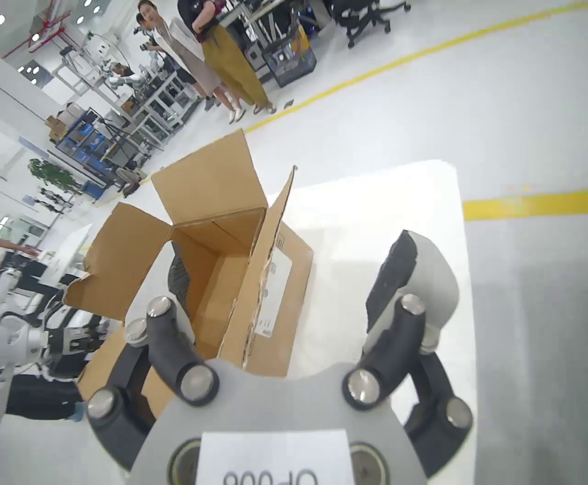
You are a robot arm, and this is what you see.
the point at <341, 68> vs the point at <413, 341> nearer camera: the point at <413, 341>
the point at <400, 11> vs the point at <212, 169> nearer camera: the point at <212, 169>
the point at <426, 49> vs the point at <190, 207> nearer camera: the point at <190, 207>
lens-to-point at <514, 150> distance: 89.6 centimetres
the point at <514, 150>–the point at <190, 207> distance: 134.3 centimetres
